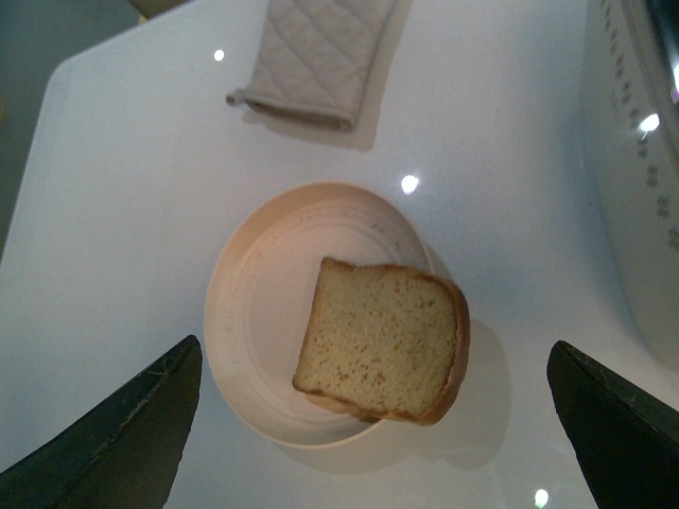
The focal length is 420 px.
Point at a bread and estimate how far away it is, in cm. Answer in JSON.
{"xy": [385, 347], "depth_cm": 30.1}
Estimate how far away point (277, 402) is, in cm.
36.7
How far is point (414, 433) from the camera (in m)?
0.323
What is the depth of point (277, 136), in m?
0.470
